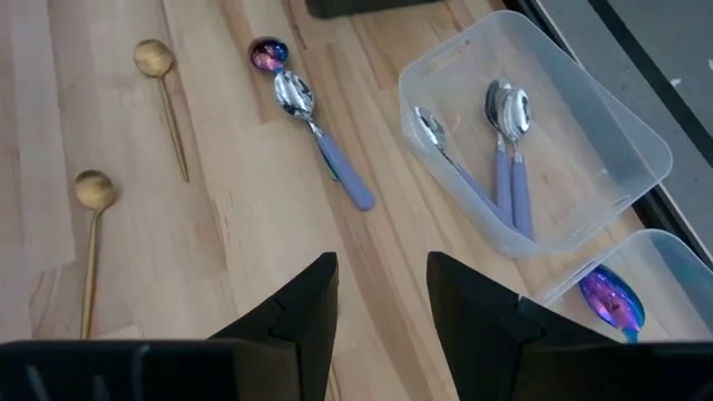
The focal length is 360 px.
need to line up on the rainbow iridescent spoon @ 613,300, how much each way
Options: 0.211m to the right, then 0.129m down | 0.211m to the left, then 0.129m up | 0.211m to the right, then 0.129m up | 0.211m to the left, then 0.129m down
0.211m to the right, then 0.129m down
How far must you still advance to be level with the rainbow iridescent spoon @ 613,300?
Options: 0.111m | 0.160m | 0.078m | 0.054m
0.160m
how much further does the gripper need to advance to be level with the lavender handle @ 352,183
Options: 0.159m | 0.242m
0.242m
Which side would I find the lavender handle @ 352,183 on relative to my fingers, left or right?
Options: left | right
left
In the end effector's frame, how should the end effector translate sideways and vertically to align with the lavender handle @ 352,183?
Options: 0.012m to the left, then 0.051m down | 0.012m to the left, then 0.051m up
0.012m to the left, then 0.051m down
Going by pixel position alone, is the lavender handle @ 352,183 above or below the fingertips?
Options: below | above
above
